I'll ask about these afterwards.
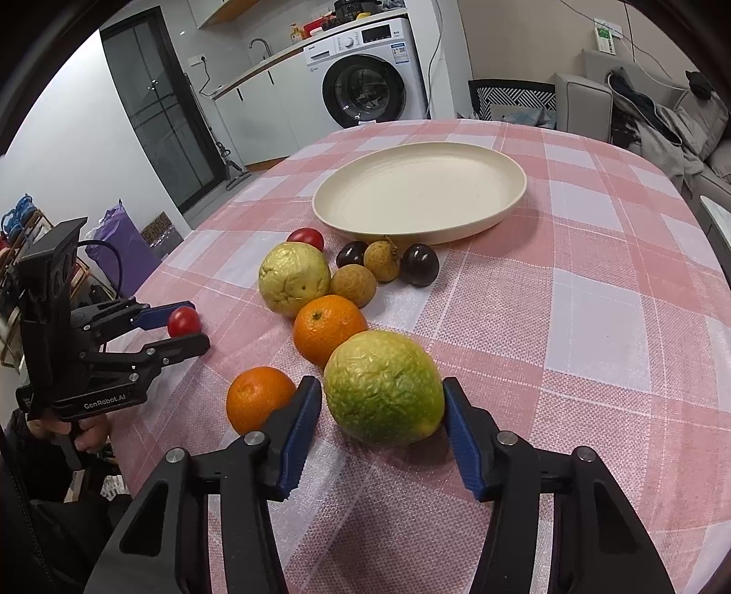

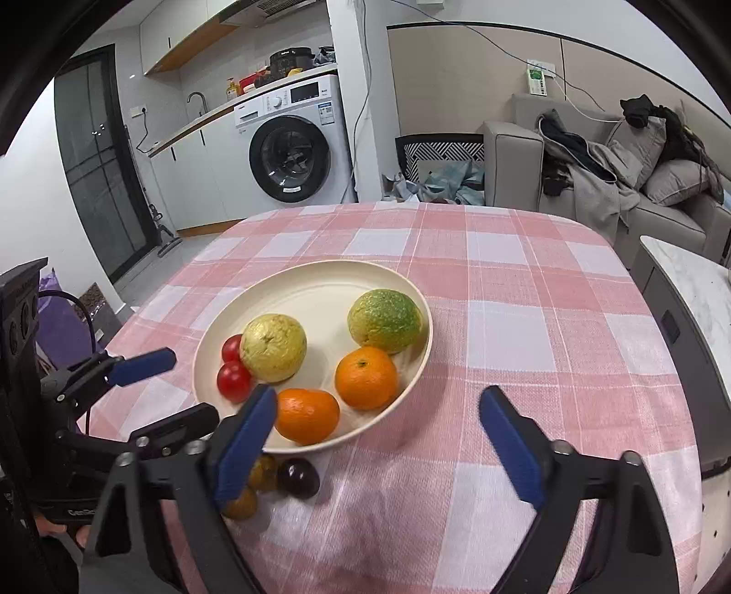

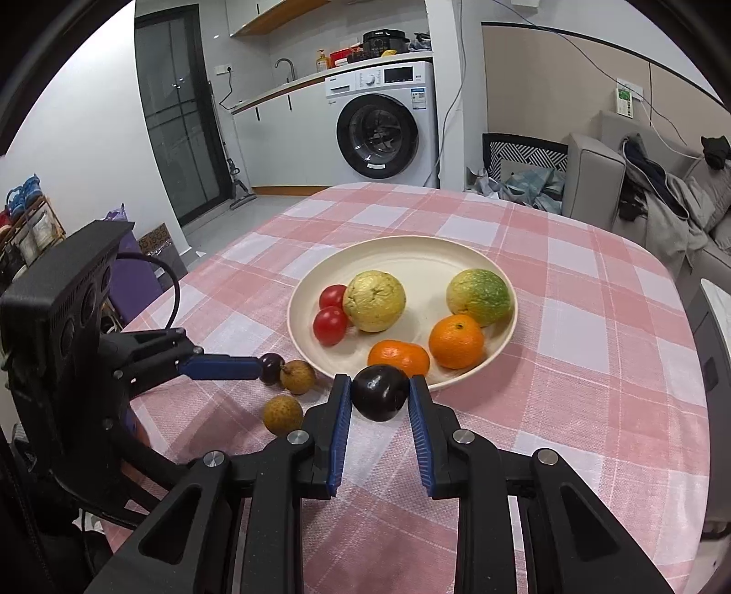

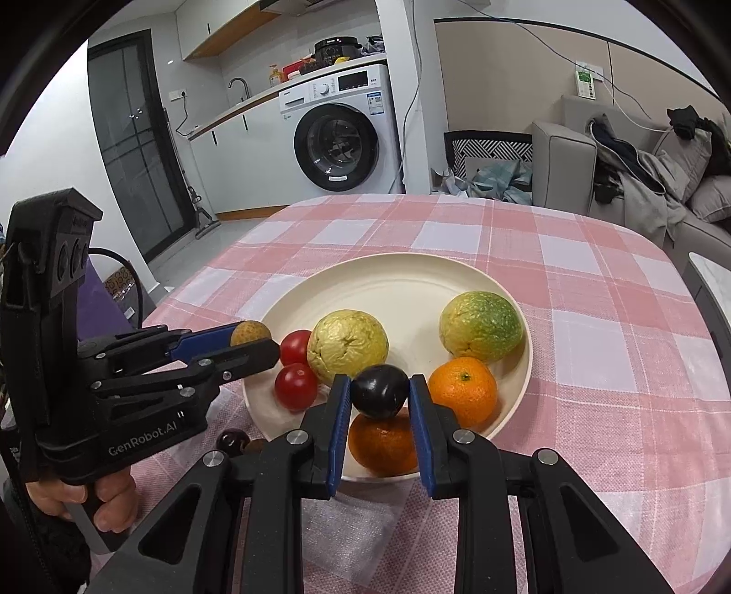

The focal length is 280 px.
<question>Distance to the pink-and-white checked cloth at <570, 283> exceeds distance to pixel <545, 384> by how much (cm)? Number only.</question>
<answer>7.0</answer>
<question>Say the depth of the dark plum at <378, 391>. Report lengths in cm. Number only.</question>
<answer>11.3</answer>
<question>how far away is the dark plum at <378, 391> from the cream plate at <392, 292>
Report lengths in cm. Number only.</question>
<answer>14.4</answer>
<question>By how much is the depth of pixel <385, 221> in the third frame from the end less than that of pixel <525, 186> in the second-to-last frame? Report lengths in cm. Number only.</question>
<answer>93.9</answer>
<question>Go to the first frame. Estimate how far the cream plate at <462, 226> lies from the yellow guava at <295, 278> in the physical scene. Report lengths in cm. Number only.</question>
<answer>10.7</answer>
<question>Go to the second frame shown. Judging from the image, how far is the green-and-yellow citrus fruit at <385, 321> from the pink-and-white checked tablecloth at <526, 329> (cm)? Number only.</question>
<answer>12.6</answer>
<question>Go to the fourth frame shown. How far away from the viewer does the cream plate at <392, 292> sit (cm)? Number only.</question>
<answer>24.7</answer>
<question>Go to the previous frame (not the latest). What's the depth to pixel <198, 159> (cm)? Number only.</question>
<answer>170.1</answer>
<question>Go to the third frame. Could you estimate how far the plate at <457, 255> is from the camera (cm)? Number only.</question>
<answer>28.5</answer>
